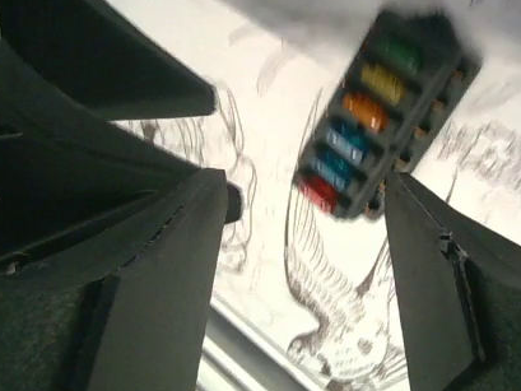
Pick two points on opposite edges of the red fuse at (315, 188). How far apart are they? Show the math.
Real size: about 1.9 cm
Opposite edges: (304, 179), (334, 204)
Apparent size = sqrt((334 - 304)^2 + (204 - 179)^2) = 39 px
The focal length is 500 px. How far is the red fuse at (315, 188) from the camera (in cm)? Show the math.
Distance = focal length * real size / apparent size = 500 * 1.9 / 39 = 24.4 cm
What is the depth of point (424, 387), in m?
0.101
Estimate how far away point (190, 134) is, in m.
0.311
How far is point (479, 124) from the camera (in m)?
0.226
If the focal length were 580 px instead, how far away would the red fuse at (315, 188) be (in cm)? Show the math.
Distance = focal length * real size / apparent size = 580 * 1.9 / 39 = 28.3 cm
